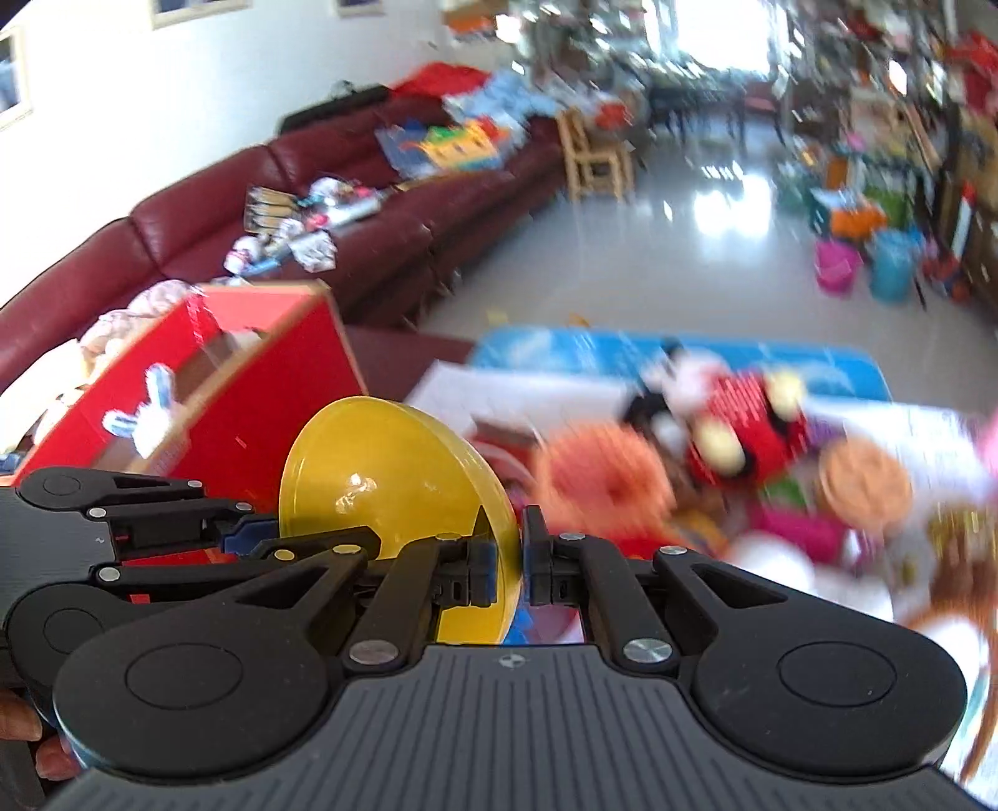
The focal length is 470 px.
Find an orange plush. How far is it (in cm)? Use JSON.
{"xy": [599, 481], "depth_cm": 32.9}
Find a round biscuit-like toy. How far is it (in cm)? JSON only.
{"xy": [864, 481], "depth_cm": 33.5}
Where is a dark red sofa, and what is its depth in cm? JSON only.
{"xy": [387, 241], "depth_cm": 146.3}
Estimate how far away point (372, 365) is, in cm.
74.8
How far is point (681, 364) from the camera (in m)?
0.430
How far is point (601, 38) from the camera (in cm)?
396.9
